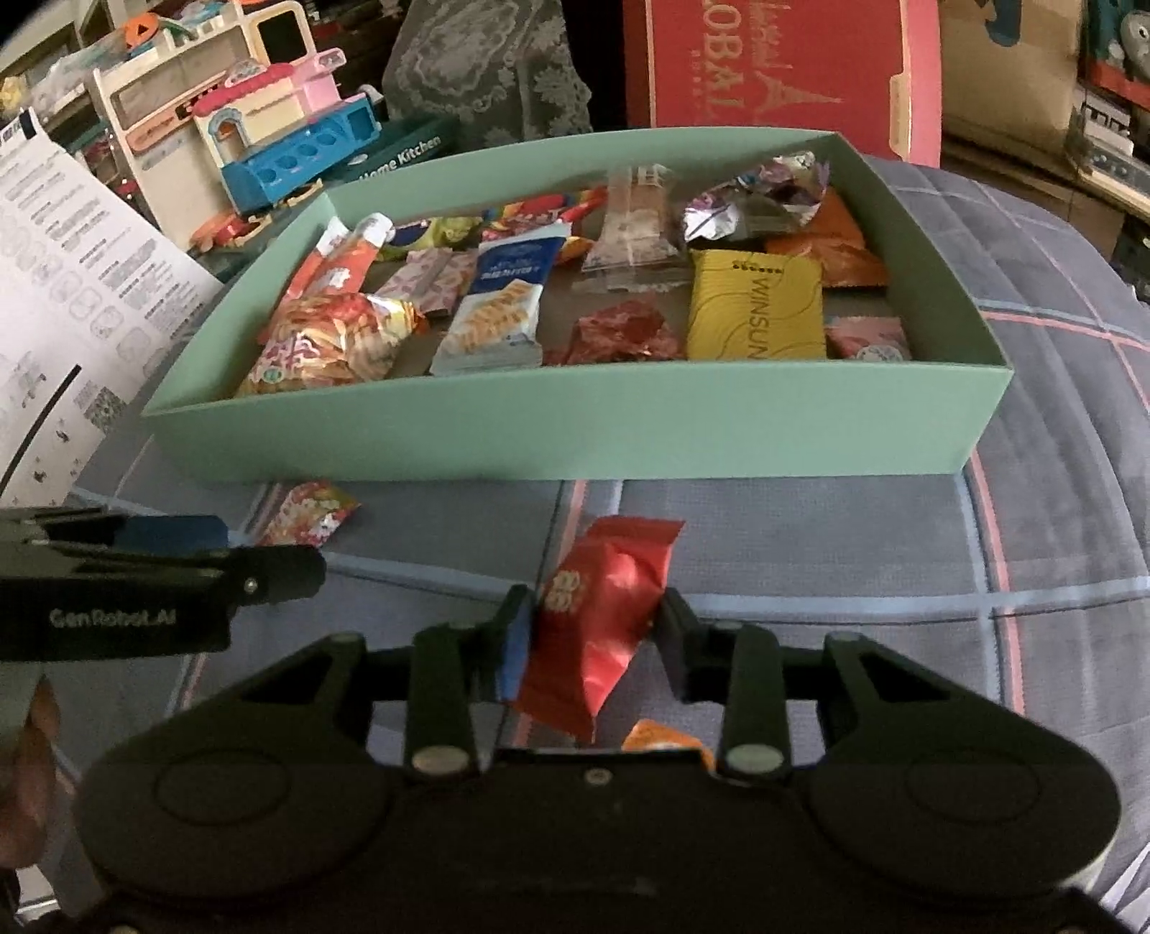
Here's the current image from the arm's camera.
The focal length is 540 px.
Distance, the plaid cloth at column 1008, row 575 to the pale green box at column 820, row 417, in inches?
Approximately 3.8 inches.

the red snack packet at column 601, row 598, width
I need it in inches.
Around 1.1 inches, I'd say.

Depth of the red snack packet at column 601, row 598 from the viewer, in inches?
About 5.0 inches from the camera.

